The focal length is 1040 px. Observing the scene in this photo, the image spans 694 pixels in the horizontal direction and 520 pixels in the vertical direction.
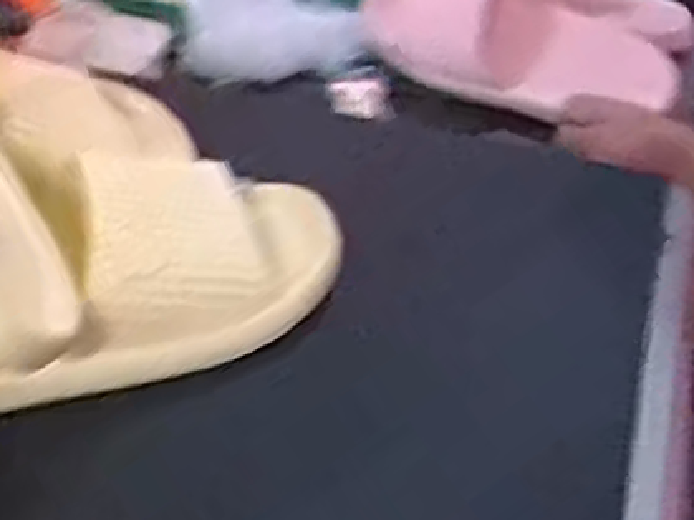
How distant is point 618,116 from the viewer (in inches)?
28.05

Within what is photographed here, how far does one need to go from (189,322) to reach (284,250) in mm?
77

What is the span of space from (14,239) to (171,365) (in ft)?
0.281

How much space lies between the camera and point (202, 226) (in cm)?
47.4

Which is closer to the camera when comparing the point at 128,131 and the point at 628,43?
the point at 128,131

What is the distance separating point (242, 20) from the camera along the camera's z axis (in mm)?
950

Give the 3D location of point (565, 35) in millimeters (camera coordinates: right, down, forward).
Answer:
(179, -184, 850)

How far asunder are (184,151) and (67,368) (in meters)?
0.175

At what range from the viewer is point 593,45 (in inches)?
32.91

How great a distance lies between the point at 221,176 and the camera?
0.513 m

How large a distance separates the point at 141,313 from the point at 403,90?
0.483 meters

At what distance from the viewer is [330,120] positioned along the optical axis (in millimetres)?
843

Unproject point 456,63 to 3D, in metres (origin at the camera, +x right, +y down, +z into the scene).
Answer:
(0.090, -0.163, 0.861)

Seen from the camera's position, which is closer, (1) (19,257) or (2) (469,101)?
(1) (19,257)

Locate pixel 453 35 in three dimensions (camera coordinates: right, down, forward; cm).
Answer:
(8.7, -18.5, 85.2)

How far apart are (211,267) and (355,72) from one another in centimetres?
47.6

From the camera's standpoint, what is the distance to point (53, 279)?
42.2 centimetres

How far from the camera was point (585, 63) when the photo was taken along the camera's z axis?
2.758ft

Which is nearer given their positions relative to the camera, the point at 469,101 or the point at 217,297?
the point at 217,297

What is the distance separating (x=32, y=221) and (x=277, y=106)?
0.432 meters

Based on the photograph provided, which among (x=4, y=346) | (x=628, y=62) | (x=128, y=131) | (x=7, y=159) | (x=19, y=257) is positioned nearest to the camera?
(x=4, y=346)

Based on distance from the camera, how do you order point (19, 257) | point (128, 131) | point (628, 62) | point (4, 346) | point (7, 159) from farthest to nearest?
point (628, 62), point (128, 131), point (7, 159), point (19, 257), point (4, 346)

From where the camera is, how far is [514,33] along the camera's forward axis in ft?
2.846
